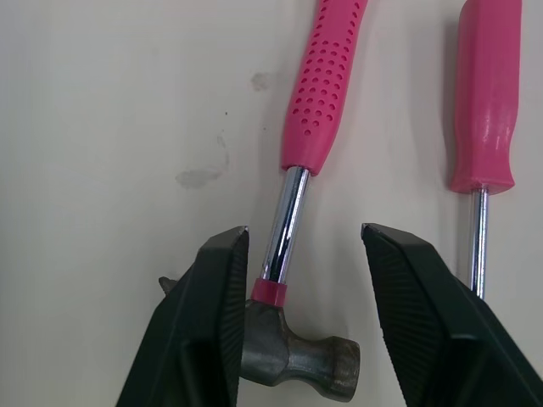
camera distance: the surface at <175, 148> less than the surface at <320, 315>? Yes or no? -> no
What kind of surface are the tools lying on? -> They are lying on a plain, pale surface with a few smudges.
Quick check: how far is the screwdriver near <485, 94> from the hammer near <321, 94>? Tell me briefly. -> approx 58 mm
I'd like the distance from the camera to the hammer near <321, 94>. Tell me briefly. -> Roughly 128 mm.
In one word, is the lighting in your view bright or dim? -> Dim
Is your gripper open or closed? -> My gripper is open.
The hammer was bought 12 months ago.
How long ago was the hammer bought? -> 12 months ago
